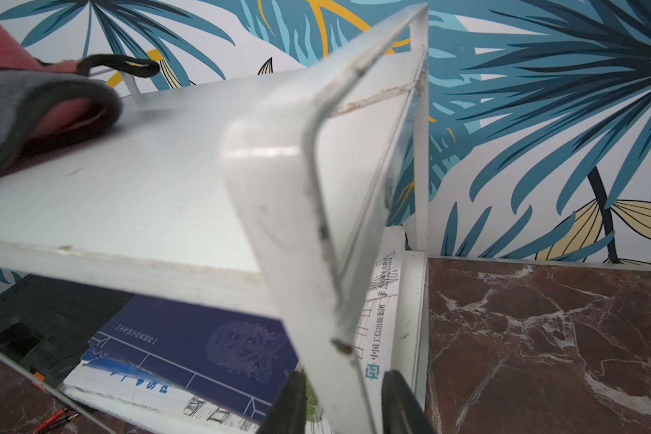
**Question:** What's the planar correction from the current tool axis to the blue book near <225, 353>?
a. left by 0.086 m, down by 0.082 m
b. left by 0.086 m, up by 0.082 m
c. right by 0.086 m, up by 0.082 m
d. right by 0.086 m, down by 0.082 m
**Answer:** a.

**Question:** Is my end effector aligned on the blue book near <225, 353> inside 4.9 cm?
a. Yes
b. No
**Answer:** b.

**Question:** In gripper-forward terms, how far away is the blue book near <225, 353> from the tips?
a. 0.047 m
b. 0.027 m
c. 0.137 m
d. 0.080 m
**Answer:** d.

